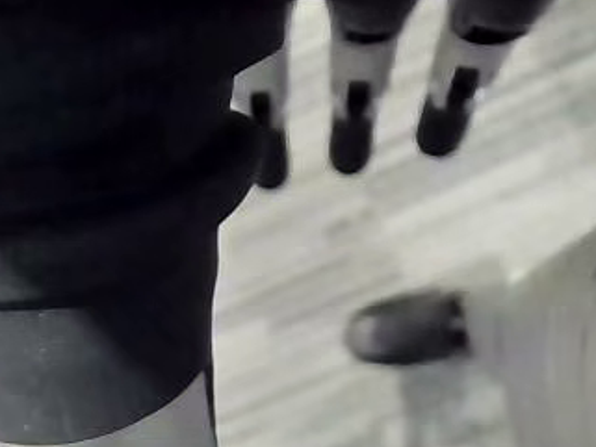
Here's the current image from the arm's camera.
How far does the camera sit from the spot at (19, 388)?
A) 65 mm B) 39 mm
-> A) 65 mm
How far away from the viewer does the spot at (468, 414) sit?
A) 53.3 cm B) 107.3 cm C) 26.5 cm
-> A) 53.3 cm
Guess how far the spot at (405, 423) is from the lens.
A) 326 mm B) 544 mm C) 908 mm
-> B) 544 mm
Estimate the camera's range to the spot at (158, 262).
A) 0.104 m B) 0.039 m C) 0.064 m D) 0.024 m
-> C) 0.064 m
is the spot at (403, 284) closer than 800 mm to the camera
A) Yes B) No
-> A) Yes
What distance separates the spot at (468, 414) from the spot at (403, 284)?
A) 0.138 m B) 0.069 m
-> A) 0.138 m
